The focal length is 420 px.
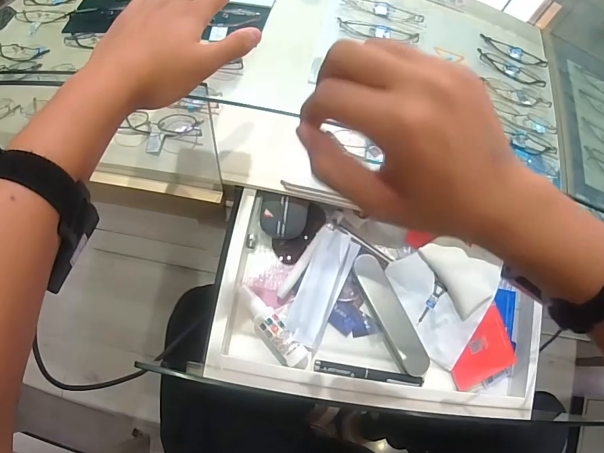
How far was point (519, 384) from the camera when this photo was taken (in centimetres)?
50.1

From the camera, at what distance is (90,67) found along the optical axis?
9.39 inches

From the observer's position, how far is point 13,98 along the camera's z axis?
0.506 m

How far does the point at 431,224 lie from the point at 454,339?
378 millimetres

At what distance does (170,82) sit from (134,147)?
26.8 centimetres

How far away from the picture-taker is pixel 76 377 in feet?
3.325

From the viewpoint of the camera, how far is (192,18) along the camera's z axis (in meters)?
0.282

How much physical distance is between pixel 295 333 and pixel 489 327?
10.58 inches

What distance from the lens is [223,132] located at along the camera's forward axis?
53.3 cm

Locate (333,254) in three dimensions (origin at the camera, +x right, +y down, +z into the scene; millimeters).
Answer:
(39, 35, 510)

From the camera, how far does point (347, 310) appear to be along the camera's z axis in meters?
0.527

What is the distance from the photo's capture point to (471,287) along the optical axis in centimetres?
52.9

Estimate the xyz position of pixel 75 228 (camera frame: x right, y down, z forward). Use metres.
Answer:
(-0.138, -0.003, 0.226)

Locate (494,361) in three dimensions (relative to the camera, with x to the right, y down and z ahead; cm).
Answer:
(26.8, 18.4, 51.2)

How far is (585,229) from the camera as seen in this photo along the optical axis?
0.203m
